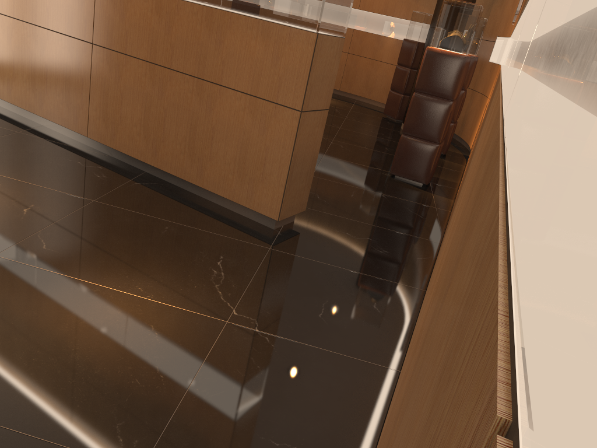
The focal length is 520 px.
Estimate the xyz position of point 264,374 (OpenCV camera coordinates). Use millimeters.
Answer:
(-155, 696, 2396)

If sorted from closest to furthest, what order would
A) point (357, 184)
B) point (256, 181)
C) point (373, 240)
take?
point (256, 181) < point (373, 240) < point (357, 184)

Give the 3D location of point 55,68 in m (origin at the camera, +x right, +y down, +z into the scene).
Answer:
(-2.24, -1.43, 4.76)

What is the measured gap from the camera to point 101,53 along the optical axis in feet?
14.5

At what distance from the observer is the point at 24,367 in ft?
6.96

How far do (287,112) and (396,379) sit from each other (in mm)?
1948

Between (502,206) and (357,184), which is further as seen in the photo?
(357,184)

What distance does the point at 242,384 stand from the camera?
230cm

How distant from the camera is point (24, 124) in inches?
198

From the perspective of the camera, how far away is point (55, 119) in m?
4.93

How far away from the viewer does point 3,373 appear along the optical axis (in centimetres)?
207

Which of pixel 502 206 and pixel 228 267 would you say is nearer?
pixel 502 206

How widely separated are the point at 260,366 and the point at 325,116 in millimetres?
2094

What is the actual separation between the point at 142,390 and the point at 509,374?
7.11 ft

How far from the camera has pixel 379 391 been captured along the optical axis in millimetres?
2455

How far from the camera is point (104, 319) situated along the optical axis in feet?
8.25

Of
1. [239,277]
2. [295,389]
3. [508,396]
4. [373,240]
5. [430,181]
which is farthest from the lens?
[430,181]

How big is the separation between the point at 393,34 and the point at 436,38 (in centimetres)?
579

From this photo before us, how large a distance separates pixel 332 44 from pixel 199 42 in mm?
1020

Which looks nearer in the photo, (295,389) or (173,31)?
(295,389)

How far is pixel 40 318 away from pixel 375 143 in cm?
601

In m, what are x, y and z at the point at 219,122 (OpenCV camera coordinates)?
(-0.60, -0.77, 3.93)

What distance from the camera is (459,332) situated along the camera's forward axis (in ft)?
1.27
